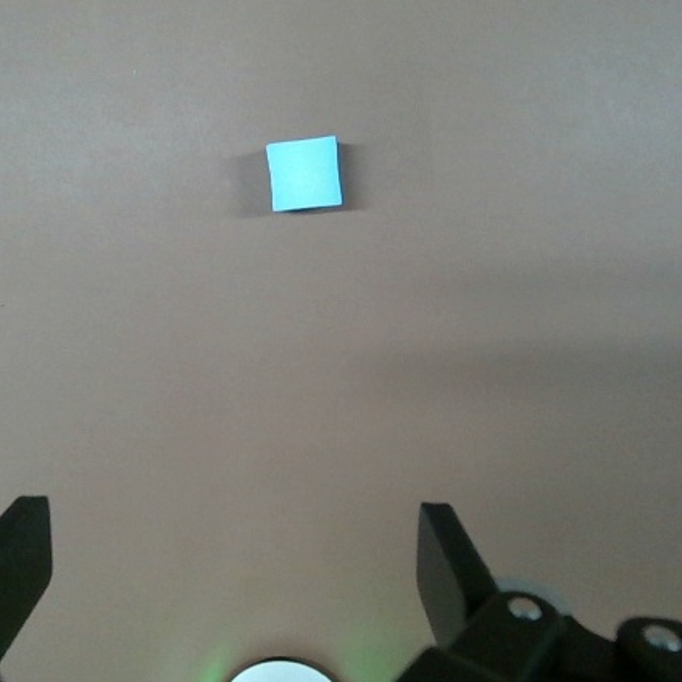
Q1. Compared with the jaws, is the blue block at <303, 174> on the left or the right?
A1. Right.

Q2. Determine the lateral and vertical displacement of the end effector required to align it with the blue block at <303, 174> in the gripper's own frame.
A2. Right: 3.5 centimeters, up: 13.9 centimeters.

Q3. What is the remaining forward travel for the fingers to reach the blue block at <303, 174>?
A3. Approximately 39.3 centimeters.

